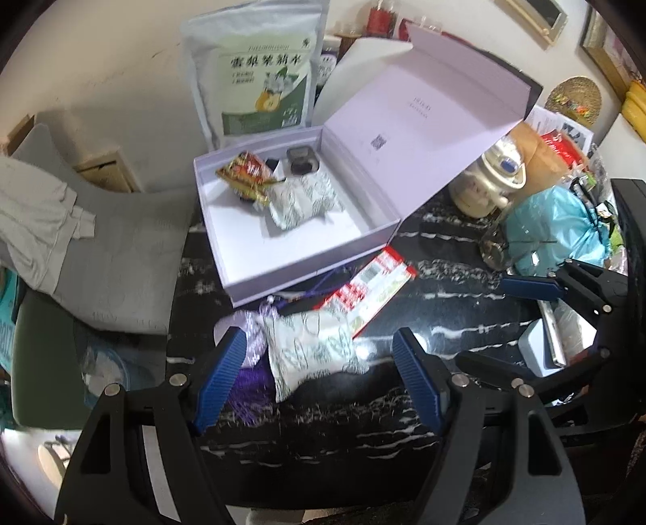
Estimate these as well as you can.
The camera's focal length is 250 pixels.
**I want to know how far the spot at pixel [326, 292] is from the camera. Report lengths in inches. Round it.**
12 in

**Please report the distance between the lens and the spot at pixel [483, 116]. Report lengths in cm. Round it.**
23 cm

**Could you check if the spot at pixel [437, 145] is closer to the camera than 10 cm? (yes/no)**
no

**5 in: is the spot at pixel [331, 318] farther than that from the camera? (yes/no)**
yes

